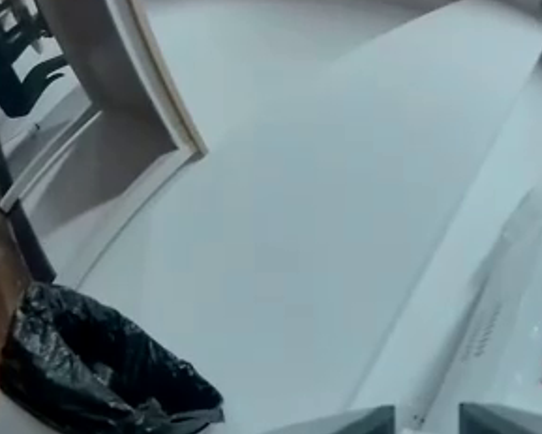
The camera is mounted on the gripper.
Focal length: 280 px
Question: Need depth of the spot at pixel (368, 96) from the camera. A rough figure will do. Answer in a sentence.
Answer: The estimated depth of the spot at pixel (368, 96) from the camera is 0.7 metres.

Question: camera to the spot at pixel (246, 59) distance pls
A rough figure will do. Answer in a sentence.
Answer: The distance from the camera to the spot at pixel (246, 59) is 1.5 metres.

Question: What's the z-distance of the spot at pixel (282, 17) from the camera? A rough figure will do. Answer in a sentence.
Answer: Along the camera's viewing axis, the spot at pixel (282, 17) is 1.7 metres out.

Question: What's the depth to the spot at pixel (327, 164)? A rough figure will do. Answer in a sentence.
Answer: From the lens, the spot at pixel (327, 164) is about 0.6 metres away.

Question: Estimate how far the spot at pixel (323, 280) lies from the spot at pixel (246, 59) in the physical scene. A rough figure will do. Answer in a sentence.
Answer: The direct distance between the spot at pixel (246, 59) and the spot at pixel (323, 280) works out to 1.4 metres.

Question: How far away does the spot at pixel (207, 83) sit from the point where this was shot? A rough figure will do. Answer in a sentence.
Answer: The spot at pixel (207, 83) has a depth from the camera of 1.4 metres.

